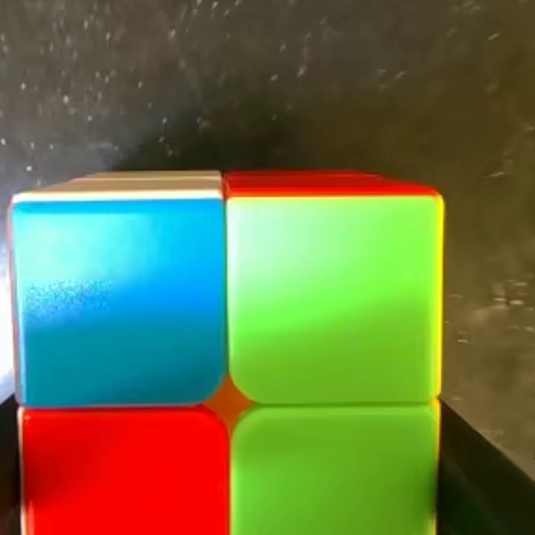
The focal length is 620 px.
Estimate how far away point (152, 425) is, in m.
0.072
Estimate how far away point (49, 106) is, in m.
0.120
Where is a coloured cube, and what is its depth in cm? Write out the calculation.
Pixel: (335, 466)
Edges: (231, 469), (434, 469)
Size in the image = 434 - 231 = 203 px
Real size ≈ 2.4 cm
Distance = focal length · real size / size in the image = 620 · 2.4 / 203 = 7.3 cm
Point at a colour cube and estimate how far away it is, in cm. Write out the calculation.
Pixel: (226, 297)
Edges: (15, 353), (438, 353)
Size in the image = 438 - 15 = 423 px
Real size ≈ 4.9 cm
Distance = focal length · real size / size in the image = 620 · 4.9 / 423 = 7.2 cm
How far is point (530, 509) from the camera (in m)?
0.063
